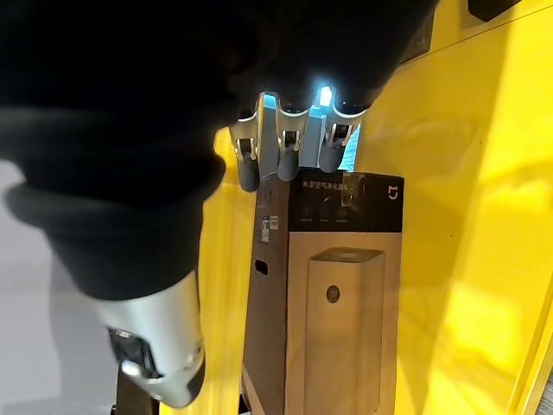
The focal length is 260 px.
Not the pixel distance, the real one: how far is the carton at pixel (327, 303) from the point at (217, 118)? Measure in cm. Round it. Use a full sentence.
The distance from the carton at pixel (327, 303) to the point at (217, 118) is 45cm.
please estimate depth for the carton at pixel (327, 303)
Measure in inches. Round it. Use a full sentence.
The carton at pixel (327, 303) lies at roughly 18in from the camera.
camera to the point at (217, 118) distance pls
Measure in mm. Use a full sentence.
Along the camera's viewing axis, the point at (217, 118) is 58mm out.
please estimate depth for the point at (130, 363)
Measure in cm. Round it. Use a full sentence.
Looking through the camera, the point at (130, 363) is about 8cm away.
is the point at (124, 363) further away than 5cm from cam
Yes
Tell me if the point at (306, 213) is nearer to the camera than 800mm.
Yes
